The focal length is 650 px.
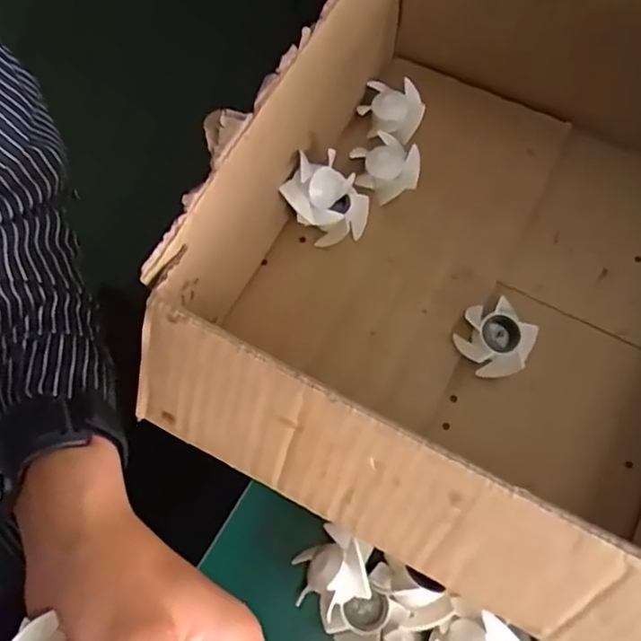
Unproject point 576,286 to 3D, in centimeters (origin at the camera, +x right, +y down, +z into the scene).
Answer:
(16.1, -2.1, 40.5)

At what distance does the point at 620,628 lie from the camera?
0.838 feet

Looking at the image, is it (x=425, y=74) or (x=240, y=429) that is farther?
(x=425, y=74)

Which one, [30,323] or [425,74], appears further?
[425,74]

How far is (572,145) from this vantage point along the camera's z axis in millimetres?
444

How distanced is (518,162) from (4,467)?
1.165 feet

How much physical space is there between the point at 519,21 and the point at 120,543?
1.180 feet

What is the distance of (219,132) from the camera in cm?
31.2

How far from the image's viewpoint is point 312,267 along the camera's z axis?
1.332 ft

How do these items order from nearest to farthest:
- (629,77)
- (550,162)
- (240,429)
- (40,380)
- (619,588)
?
(619,588), (240,429), (40,380), (629,77), (550,162)

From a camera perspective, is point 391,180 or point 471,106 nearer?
point 391,180

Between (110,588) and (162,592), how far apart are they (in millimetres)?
20

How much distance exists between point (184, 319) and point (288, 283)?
0.14 m

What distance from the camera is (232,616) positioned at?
0.893ft

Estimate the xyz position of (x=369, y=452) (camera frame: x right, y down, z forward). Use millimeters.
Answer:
(20, 54, 265)

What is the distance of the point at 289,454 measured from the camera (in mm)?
285

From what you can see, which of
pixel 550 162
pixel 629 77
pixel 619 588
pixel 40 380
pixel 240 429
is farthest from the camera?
pixel 550 162

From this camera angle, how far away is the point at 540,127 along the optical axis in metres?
0.44

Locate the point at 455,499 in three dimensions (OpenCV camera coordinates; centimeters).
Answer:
(5.3, 7.1, 25.5)

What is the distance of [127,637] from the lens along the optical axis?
0.24 metres

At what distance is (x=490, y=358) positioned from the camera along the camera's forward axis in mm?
366

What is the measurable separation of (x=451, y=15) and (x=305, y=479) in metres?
0.31

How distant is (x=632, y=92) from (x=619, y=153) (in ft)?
0.18
